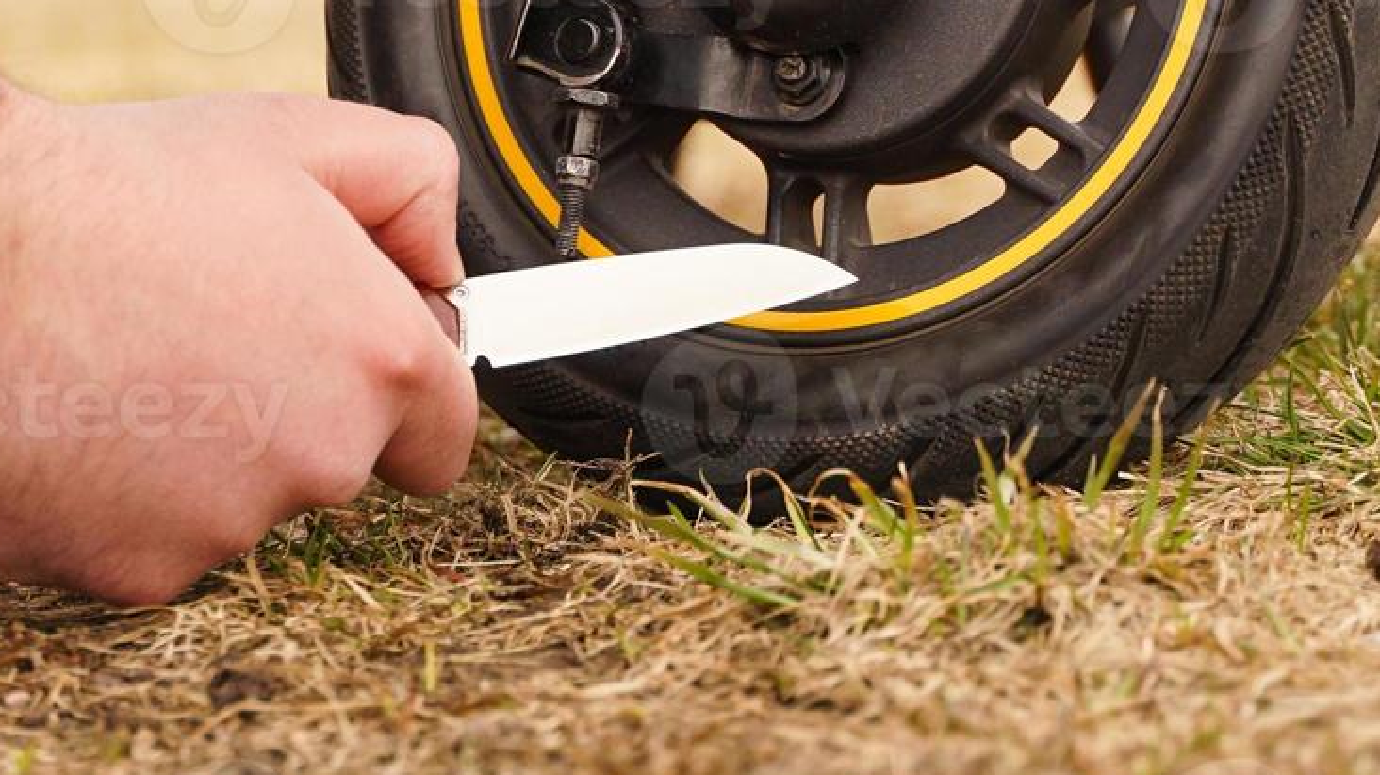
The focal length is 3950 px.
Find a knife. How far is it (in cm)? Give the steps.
Location: (630, 298)
Edges: (460, 325), (854, 274)
Span in pixels = √((854 − 460)² + (325 − 274)²) = 397 px
Real span ≈ 8.7 cm
Distance from the camera = focal length × real span / span in pixels = 3950 × 8.7 / 397 = 86.6 cm
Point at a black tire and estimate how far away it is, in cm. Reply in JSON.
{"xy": [1198, 134], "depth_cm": 83.5}
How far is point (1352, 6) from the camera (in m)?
0.831
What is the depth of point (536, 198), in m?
0.912
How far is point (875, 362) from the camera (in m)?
0.859
